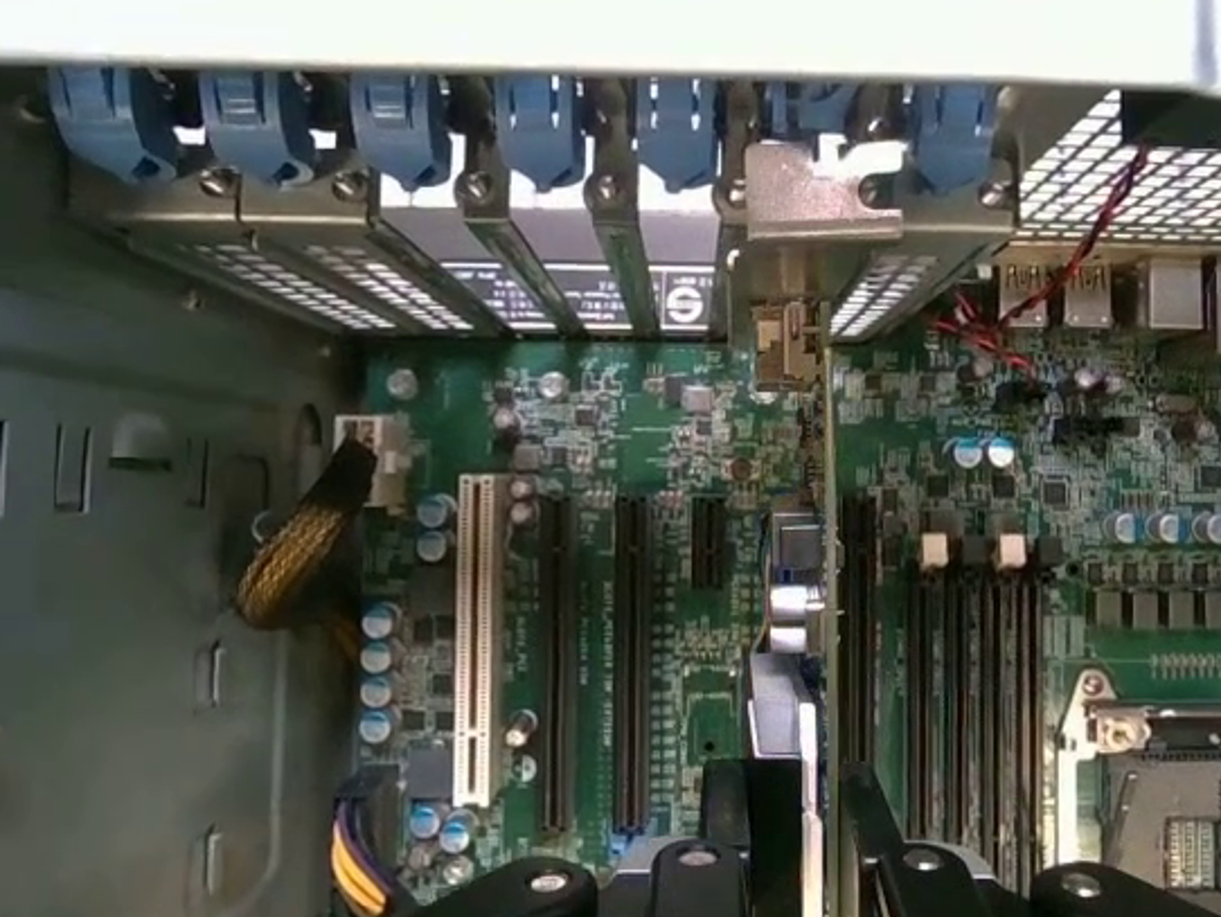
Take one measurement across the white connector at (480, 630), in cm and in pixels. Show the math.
Physical span ≈ 8.6 cm
Edges: (475, 807), (486, 474)
Span in the image = √((486 - 475)² + (807 - 474)²) = 333 px
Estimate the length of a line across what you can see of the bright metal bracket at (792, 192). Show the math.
Physical span ≈ 2.0 cm
Edges: (746, 192), (875, 192)
Span in the image = 875 - 746 = 129 px
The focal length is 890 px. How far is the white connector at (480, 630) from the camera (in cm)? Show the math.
Distance from the camera = focal length × physical span / span in the image = 890 × 8.6 / 333 = 23.0 cm
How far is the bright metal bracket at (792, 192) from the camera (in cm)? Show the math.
Distance from the camera = focal length × physical span / span in the image = 890 × 2.0 / 129 = 13.8 cm
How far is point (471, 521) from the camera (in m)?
0.23
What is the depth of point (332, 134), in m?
0.14
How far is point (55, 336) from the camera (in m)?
0.14
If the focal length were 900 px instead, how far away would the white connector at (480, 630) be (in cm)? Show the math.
Distance from the camera = focal length × physical span / span in the image = 900 × 8.6 / 333 = 23.2 cm
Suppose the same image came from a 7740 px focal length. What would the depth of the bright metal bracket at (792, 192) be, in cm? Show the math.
Distance from the camera = focal length × physical span / span in the image = 7740 × 2.0 / 129 = 120.0 cm
